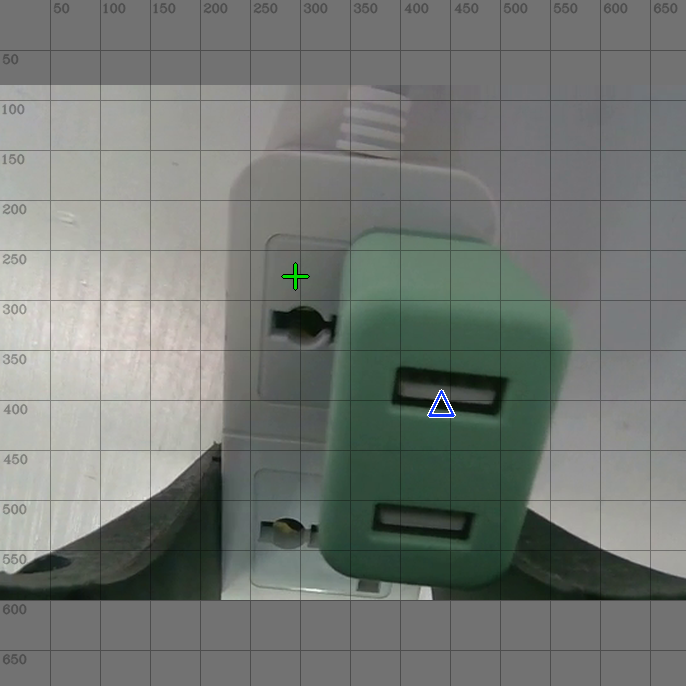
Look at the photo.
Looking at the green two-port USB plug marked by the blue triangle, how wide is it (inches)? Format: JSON {"estimate_in": 1.1}
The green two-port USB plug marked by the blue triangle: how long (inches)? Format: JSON {"estimate_in": 2.0}
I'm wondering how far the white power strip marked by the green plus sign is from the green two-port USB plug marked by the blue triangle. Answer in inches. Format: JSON {"estimate_in": 1.4}
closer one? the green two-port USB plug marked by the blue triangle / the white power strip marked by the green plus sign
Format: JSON {"estimate": "green two-port USB plug"}
